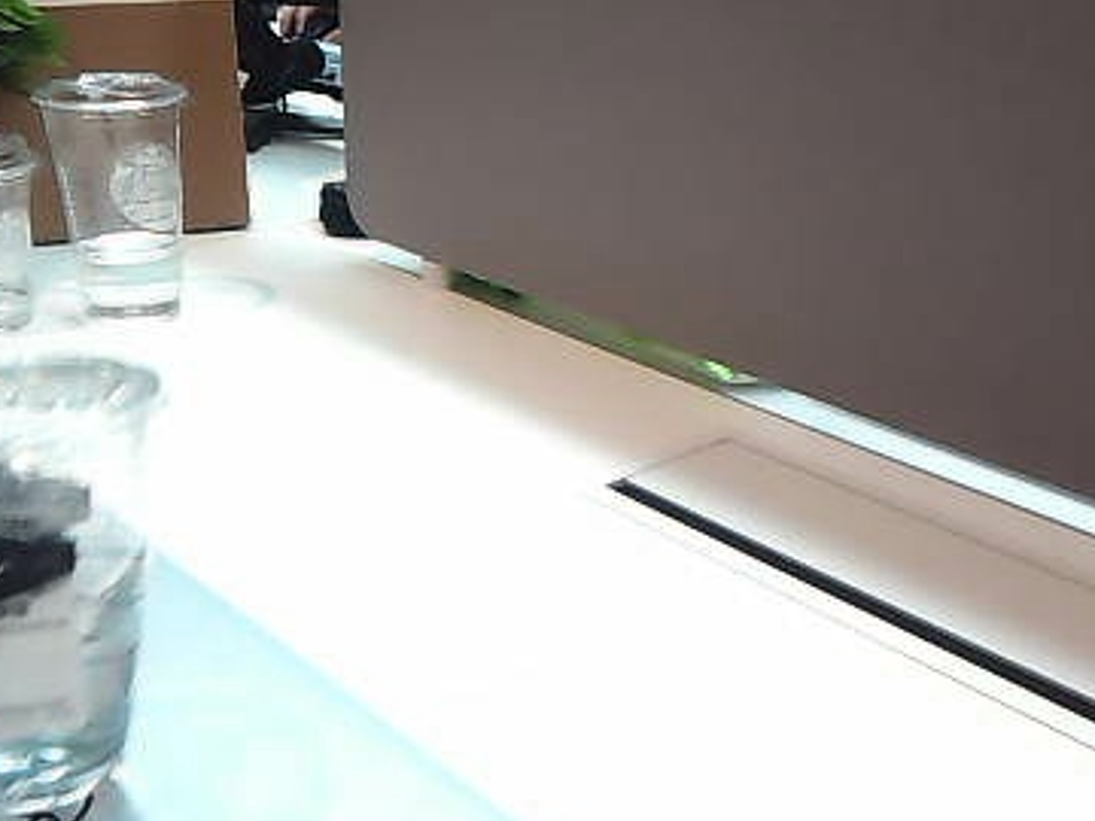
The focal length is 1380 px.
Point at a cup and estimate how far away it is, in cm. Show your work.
Position in the image: (107, 120)
Edge pixels: (111, 74), (111, 311)
Apparent span = 311 - 74 = 237 px
True span ≈ 15.2 cm
Distance from the camera = focal length × true span / apparent span = 1380 × 15.2 / 237 = 88.5 cm
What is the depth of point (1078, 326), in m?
0.605
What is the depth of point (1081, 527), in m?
0.647
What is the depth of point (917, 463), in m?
0.711
